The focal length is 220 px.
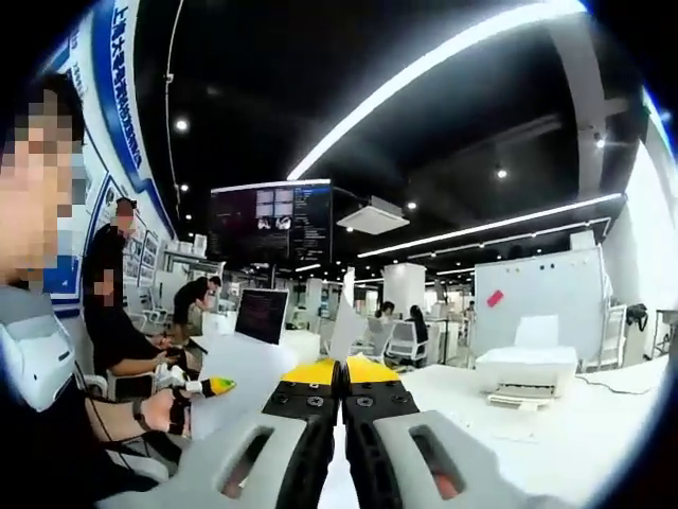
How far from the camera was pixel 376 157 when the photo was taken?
263.6 centimetres

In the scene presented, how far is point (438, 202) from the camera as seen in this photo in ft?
11.154

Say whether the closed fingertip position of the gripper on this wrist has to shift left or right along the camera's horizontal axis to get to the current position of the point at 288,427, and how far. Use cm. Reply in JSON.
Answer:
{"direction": "left", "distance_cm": 2.7}

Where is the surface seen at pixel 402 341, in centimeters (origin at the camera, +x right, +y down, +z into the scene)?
(89.1, 120.8, 294.8)

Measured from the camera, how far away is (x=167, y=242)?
148.46 inches

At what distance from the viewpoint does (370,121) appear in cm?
206.5

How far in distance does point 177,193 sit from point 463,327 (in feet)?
21.544

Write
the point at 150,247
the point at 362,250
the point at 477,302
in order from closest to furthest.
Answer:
the point at 477,302 → the point at 150,247 → the point at 362,250

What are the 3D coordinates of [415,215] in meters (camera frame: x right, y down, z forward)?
(1.423, -0.781, 3.961)

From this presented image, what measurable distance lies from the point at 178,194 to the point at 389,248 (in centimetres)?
459.1

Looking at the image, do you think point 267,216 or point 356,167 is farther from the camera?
point 356,167

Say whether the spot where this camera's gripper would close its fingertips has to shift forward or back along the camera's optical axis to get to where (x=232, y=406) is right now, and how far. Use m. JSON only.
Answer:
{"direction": "forward", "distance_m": 0.150}

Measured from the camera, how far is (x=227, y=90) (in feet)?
5.200

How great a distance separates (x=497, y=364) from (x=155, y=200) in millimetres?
4249

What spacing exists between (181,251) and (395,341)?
4.469 metres

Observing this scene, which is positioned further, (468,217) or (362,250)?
(362,250)

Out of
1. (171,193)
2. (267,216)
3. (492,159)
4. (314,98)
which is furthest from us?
(171,193)

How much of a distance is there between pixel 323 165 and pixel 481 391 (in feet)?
9.854

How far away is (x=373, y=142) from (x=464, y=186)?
1.573 meters

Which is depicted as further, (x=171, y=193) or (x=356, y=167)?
(x=171, y=193)

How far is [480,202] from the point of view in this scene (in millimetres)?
3143

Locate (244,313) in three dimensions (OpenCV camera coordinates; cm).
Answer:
(-44.4, 26.0, 94.9)

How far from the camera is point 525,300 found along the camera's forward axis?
2.996 ft

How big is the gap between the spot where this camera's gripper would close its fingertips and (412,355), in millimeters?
3145

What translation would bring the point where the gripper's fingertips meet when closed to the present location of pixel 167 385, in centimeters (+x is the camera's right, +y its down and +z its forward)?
(-32.2, 17.6, 13.4)

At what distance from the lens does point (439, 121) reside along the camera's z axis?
6.203ft

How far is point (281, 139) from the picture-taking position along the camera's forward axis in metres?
2.364
